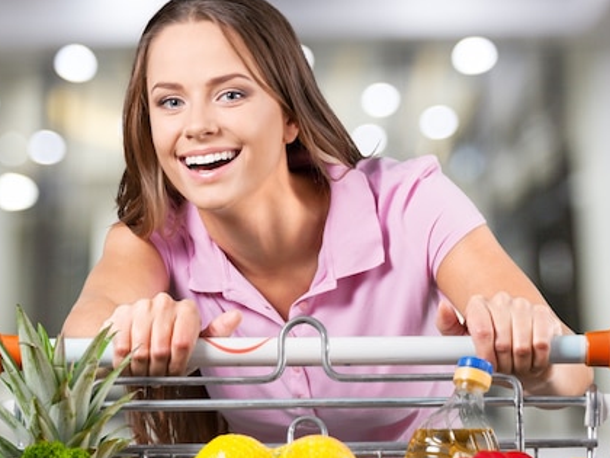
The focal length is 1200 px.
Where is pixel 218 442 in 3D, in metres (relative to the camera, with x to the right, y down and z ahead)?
(-0.10, 0.24, 1.33)

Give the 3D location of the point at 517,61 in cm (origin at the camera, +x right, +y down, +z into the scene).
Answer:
(169, -133, 957)

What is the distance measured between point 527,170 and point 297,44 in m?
7.41

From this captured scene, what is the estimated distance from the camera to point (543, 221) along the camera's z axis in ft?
30.9

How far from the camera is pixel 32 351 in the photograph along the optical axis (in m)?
1.32

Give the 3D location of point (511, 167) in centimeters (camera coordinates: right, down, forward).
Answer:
(163, -48, 944)

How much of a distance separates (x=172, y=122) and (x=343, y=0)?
25.3ft

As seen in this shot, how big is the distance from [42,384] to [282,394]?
0.75 m

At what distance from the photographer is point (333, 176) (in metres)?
2.28

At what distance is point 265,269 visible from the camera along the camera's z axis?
223 centimetres

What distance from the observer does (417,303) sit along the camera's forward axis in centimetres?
216

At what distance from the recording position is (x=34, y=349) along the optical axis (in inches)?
52.0

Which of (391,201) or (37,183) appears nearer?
(391,201)

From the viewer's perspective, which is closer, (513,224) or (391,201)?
(391,201)

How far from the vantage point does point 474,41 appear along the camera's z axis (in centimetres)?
952

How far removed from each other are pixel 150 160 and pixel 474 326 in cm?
98

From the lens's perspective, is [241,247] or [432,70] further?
[432,70]

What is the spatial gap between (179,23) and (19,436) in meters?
0.97

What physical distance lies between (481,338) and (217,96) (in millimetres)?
805

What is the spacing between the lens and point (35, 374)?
4.38 feet

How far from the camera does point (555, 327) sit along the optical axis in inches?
56.5
